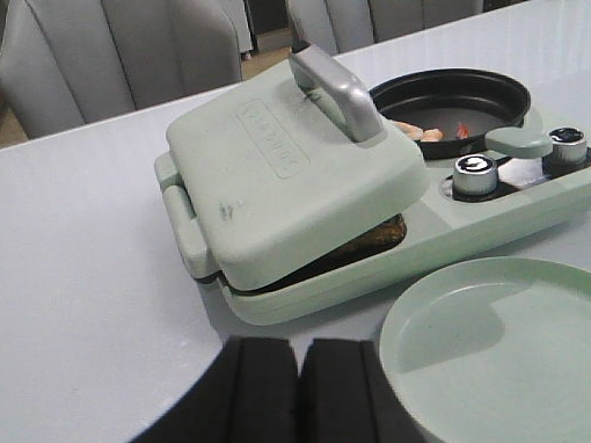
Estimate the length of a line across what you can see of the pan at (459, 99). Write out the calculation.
Real size ≈ 12.0 cm
Opposite edges: (403, 121), (529, 96)
Size in pixels = sqrt((529 - 403)^2 + (121 - 96)^2) = 128 px
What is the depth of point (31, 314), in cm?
52.0
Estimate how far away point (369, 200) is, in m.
0.388
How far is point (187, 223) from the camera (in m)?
0.447
